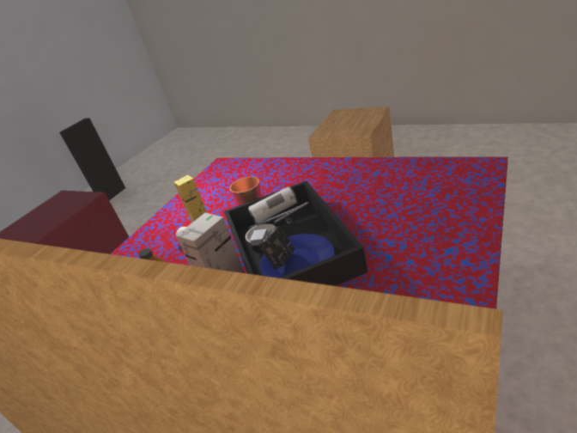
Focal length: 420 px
What's the camera's distance to the box seen at 191,198? Round it. Spell it out. One hundred twenty centimetres
Camera distance of the can seen at 273,204? Round it. Spell it out. One hundred sixteen centimetres
What distance is the spot at 309,240 from the camera at? Round it. Spell it out. One hundred ten centimetres
What's the camera depth reading for the spot at 160,259? Round it. Spell it out. One hundred three centimetres
Give the 3D distance separating the can seen at 273,204 and the box seen at 191,198. Round it. Spell it out. Twenty-four centimetres
Can you tell how far the spot at 308,222 is from the camera? Round it. Spell it out. One hundred nineteen centimetres
depth of the spot at 252,229
Round it. Spell it out. One hundred nineteen centimetres
Would you say the spot at 258,214 sits under 190 centimetres away from the camera? Reply YES or NO. YES
